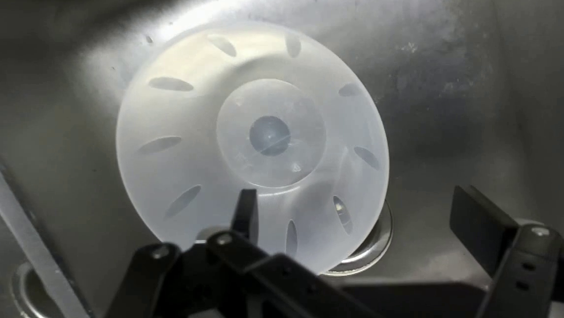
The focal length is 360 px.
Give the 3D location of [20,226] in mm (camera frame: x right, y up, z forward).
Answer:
(-144, -37, 201)

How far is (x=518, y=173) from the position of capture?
23.8cm

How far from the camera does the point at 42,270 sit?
208 millimetres

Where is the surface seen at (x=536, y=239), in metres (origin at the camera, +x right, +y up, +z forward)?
(0.078, -0.025, 0.109)

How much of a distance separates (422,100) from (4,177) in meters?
0.250

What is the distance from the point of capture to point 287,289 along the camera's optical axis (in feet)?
0.278

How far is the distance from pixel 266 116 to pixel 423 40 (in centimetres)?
11.0

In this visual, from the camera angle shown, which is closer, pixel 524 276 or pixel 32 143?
pixel 524 276

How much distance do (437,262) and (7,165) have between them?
0.283 metres

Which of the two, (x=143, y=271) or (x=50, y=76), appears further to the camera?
(x=50, y=76)

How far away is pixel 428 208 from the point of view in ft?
0.849

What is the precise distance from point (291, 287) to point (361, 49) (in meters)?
0.188

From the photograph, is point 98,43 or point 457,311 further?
point 98,43

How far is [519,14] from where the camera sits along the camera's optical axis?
0.209 meters

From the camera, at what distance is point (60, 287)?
211 millimetres

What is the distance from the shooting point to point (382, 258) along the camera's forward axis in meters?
0.276

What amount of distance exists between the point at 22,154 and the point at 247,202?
0.144 m

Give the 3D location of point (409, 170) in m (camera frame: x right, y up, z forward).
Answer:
(0.090, -0.008, 0.254)

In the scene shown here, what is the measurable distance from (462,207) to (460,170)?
111mm

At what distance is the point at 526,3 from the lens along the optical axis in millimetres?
205

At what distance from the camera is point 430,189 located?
0.255 metres
